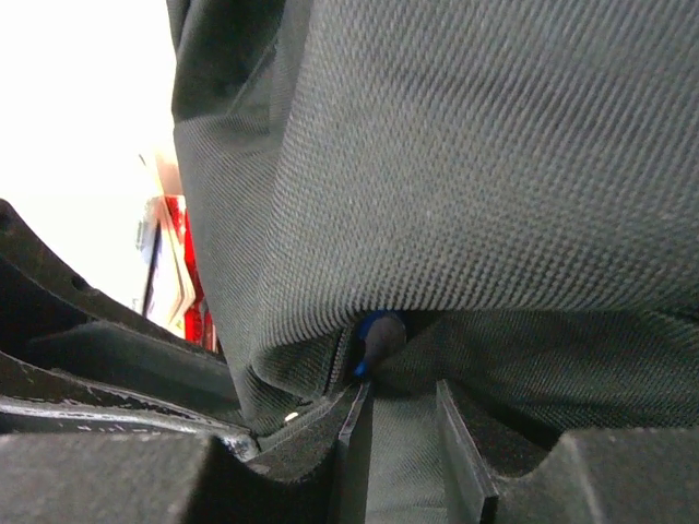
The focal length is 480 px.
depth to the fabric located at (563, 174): 0.070 meters
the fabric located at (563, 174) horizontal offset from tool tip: right by 0.024 meters
